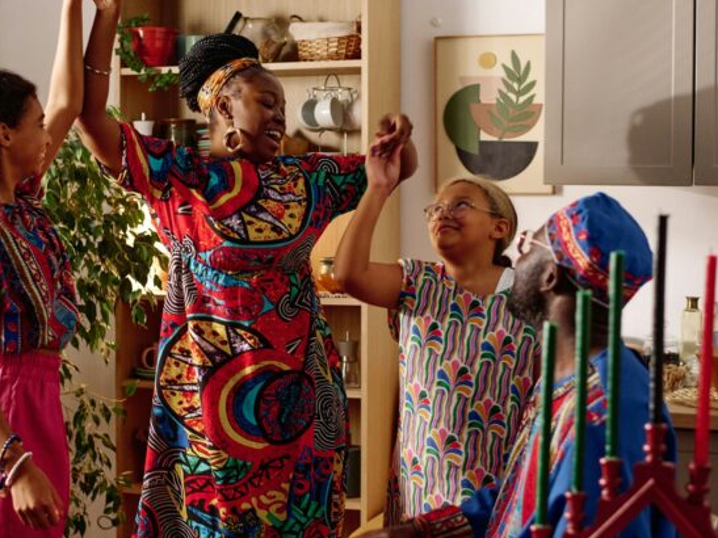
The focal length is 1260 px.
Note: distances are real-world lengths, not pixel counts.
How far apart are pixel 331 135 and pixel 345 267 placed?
1617 millimetres

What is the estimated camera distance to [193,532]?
2391mm

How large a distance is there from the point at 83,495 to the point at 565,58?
2227mm

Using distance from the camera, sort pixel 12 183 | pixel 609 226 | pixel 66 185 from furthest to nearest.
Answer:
1. pixel 66 185
2. pixel 12 183
3. pixel 609 226

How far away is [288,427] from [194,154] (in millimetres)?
538

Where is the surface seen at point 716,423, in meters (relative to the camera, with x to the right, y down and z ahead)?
(0.90, 0.39, 3.21)

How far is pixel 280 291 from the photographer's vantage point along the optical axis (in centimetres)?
236

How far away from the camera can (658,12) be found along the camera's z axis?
3.43 m

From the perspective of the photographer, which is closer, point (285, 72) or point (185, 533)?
point (185, 533)

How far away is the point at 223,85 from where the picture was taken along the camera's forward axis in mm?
2410

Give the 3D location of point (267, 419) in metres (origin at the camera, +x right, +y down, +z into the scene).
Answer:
(-0.17, 0.28, 2.35)

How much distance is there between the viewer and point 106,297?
3.81m

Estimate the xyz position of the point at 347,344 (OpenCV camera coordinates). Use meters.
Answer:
(-0.04, 0.24, 4.01)

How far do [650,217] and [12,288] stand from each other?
2206 millimetres

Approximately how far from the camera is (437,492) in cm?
243

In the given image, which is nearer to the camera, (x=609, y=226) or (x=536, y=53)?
(x=609, y=226)

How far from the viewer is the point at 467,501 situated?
6.51 feet

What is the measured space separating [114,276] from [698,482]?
109 inches

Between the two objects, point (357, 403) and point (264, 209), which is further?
point (357, 403)

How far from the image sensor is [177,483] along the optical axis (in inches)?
94.0

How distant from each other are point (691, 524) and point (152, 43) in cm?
310

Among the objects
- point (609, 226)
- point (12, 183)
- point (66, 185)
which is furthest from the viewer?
point (66, 185)

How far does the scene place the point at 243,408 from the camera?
2334 millimetres
